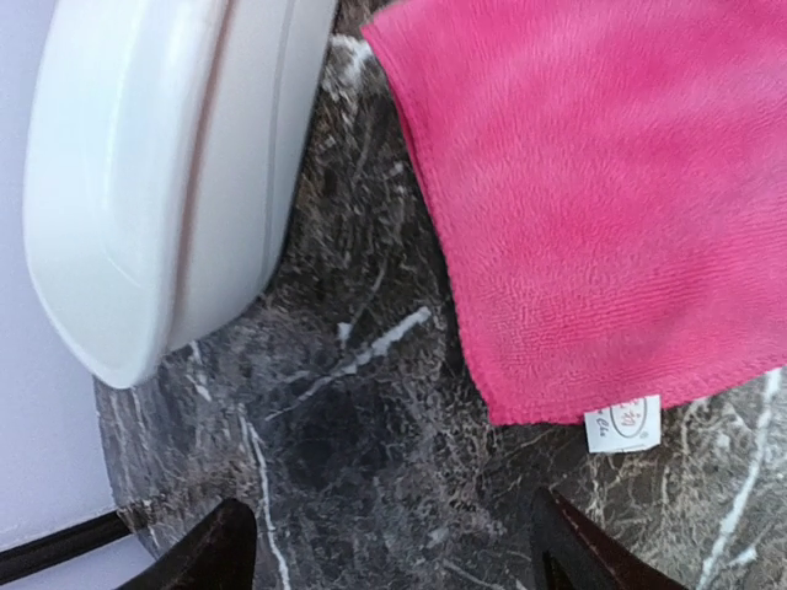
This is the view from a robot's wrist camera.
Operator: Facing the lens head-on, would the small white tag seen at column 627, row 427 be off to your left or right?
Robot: left
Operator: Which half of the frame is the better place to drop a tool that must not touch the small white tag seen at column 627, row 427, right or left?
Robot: left
